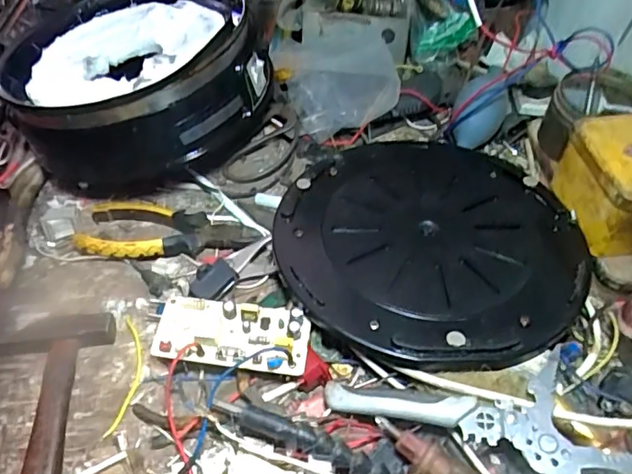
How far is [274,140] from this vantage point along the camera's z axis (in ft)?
1.881

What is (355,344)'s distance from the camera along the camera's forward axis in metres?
0.380

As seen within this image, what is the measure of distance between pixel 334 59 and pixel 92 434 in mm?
419

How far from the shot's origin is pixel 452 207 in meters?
0.466

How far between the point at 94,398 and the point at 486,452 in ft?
0.945

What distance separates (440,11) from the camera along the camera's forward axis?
1.948 ft

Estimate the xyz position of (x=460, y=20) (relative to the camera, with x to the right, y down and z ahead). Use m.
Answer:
(0.163, -0.245, 0.605)

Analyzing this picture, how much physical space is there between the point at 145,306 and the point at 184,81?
0.626 ft

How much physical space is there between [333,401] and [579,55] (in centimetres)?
37.8

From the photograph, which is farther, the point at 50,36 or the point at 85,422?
the point at 50,36

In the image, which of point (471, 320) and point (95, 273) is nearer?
point (471, 320)

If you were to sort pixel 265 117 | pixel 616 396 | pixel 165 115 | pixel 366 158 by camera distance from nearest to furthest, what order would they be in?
1. pixel 616 396
2. pixel 165 115
3. pixel 366 158
4. pixel 265 117

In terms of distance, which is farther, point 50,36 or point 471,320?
point 50,36

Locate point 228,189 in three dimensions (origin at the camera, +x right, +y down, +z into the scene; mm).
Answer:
(-88, -47, 533)

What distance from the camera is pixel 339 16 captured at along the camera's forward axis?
0.602m

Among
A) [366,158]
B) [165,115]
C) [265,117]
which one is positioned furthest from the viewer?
[265,117]

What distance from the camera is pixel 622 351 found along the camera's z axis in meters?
0.412

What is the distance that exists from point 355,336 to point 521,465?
13.9 cm

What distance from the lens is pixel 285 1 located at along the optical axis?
1.997 ft

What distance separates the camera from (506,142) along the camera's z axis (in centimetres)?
57.0

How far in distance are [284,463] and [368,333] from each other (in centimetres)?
10.3

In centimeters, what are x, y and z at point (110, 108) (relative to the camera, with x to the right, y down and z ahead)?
(-16.6, -10.4, 42.4)

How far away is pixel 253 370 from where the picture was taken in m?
0.386
